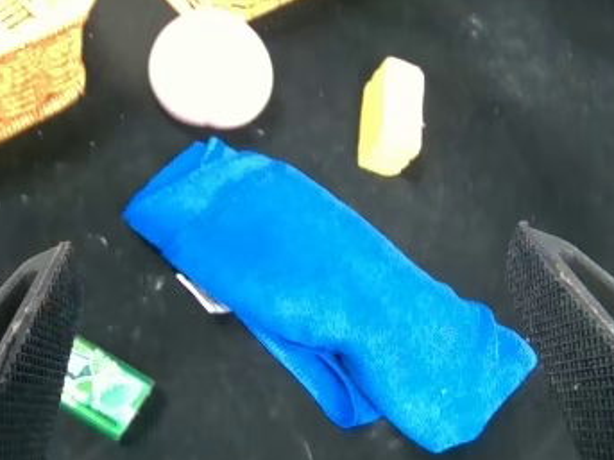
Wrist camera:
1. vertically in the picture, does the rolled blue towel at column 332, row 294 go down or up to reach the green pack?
down
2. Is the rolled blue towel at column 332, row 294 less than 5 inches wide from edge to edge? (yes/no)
yes
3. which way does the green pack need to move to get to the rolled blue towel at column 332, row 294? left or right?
right
